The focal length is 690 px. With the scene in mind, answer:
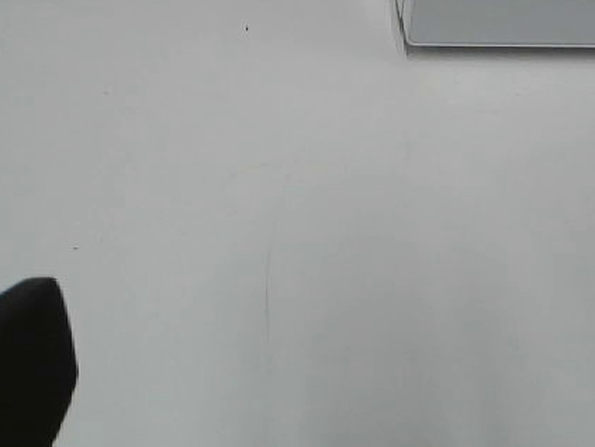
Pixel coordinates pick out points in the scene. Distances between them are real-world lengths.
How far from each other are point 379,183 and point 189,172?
0.126m

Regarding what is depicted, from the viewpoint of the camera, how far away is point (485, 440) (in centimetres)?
36.2

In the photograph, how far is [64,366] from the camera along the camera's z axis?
4.78 inches

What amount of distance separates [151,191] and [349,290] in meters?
0.145

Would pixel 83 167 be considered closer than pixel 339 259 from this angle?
No

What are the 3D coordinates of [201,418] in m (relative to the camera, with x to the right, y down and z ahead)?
(-0.049, 0.100, 0.371)

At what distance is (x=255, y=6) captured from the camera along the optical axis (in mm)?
565

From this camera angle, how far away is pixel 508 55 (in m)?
0.531

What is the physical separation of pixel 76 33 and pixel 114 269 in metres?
0.221

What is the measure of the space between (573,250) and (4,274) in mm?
342

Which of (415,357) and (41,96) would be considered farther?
(41,96)

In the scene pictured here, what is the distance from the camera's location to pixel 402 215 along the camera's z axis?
17.49 inches

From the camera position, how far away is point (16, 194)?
0.455 m

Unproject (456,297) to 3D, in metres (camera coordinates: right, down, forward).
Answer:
(0.095, 0.044, 0.410)

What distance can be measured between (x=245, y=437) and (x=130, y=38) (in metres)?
0.324

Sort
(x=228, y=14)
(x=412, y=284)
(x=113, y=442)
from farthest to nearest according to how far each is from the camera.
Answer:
1. (x=228, y=14)
2. (x=412, y=284)
3. (x=113, y=442)

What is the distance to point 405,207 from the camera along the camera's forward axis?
17.66 inches

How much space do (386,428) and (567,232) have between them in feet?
0.577

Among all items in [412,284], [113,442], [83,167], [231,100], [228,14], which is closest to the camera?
[113,442]

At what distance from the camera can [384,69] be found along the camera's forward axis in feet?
1.716

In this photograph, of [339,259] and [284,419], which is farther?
[339,259]

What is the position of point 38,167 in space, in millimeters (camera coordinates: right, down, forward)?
(-168, -37, 467)

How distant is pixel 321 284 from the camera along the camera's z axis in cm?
41.6
